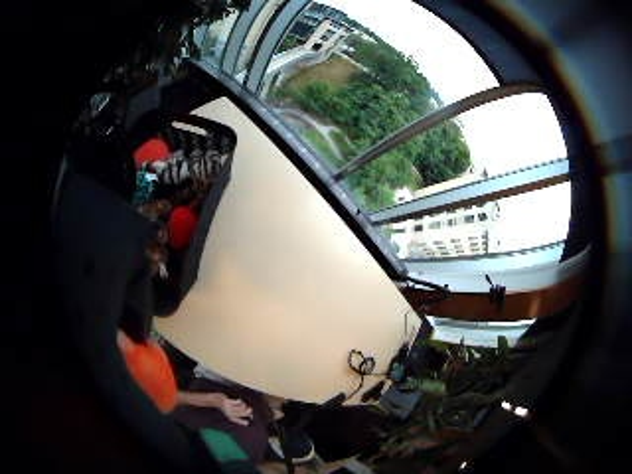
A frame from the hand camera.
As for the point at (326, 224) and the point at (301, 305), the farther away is the point at (326, 224).
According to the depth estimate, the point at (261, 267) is 352 mm from the camera.
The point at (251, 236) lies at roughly 355 mm from the camera.
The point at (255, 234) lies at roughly 361 mm from the camera.
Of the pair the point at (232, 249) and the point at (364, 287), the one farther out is the point at (364, 287).
